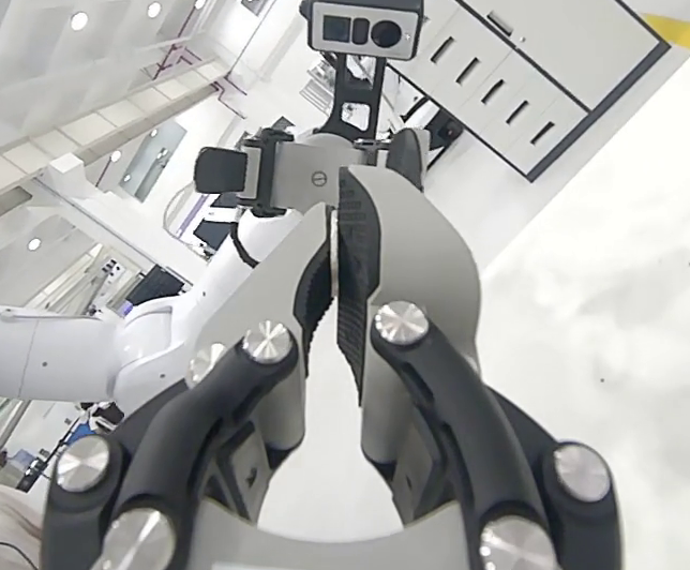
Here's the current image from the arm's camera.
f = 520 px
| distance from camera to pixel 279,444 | 0.093 m |
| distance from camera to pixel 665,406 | 0.297 m |
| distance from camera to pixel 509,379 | 0.436 m |
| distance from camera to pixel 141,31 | 5.224 m |
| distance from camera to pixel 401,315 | 0.091 m |
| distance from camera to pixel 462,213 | 2.670 m |
